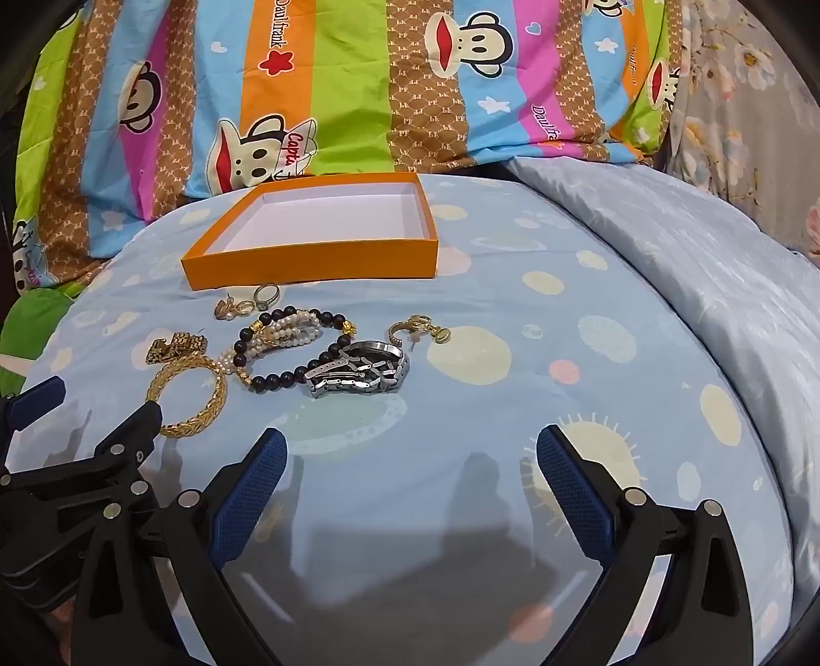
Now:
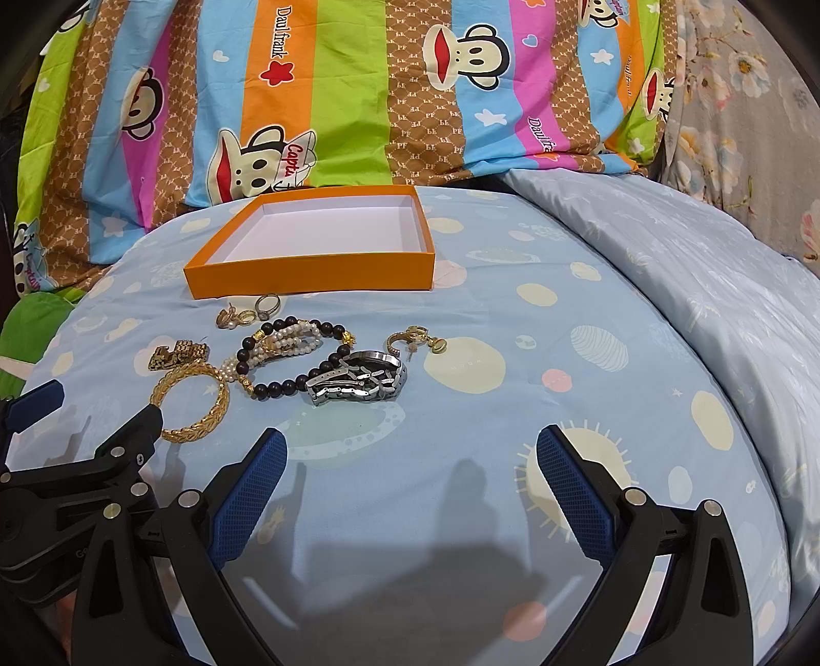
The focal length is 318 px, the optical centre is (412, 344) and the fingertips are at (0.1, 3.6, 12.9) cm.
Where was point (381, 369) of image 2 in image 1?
[383, 360]
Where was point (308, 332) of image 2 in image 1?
[307, 322]
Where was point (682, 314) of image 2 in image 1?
[690, 306]
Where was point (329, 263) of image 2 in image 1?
[329, 251]
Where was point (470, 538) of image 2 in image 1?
[478, 535]
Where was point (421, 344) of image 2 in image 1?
[423, 334]
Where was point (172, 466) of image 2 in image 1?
[170, 460]
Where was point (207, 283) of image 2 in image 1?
[205, 274]
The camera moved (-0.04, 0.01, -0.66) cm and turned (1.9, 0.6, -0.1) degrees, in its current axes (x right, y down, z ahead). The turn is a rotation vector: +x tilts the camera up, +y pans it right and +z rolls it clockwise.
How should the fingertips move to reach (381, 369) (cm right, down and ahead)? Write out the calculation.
Match in image 1: (383, 360)
Lens distortion: small
Without the rotation = (383, 360) rotated by (-1.9, -0.6, 0.1) degrees = (380, 371)
Disparity in y = 371 - 369 = 2 px, too small to triangulate
Depth ≈ 16.8 cm
Right of the camera = (x - centre x) · depth / focal length = (381 - 412) · 16.8 / 318 = -1.6 cm
Down from the camera = (y - centre y) · depth / focal length = (369 - 344) · 16.8 / 318 = 1.3 cm
Offset = (right, down, depth) - fingertips = (-1.6, 1.3, 16.8) - (0.1, 3.6, 12.9) = (-1.7, -2.3, 3.9) cm
Between the fingers? no
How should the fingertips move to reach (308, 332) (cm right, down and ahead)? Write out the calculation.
Match in image 1: (307, 322)
Lens distortion: small
Without the rotation = (307, 322) rotated by (-1.9, -0.6, 0.1) degrees = (304, 332)
Disparity in x = 304 - 308 = -4 px, too small to triangulate
Depth ≈ 18.7 cm
Right of the camera ≈ -6.3 cm
Down from the camera ≈ -0.8 cm
Offset = (right, down, depth) - fingertips = (-6.3, -0.8, 18.7) - (0.1, 3.6, 12.9) = (-6.4, -4.4, 5.8) cm
Between the fingers? no
